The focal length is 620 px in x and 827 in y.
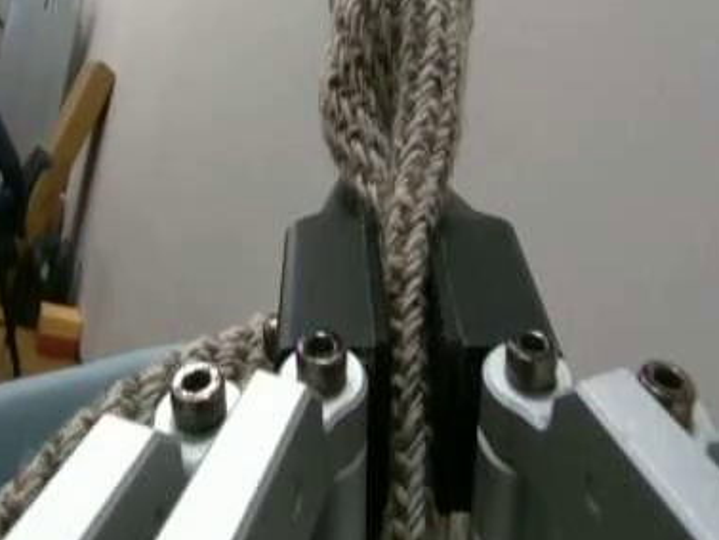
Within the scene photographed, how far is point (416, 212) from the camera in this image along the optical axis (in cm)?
11.8

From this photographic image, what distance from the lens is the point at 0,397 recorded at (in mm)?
1123

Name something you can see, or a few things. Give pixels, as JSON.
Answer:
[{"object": "knit fabric", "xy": [390, 4]}]

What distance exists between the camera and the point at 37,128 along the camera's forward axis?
3.855 m

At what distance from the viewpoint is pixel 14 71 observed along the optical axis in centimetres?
379.9

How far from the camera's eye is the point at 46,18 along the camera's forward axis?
391.8cm
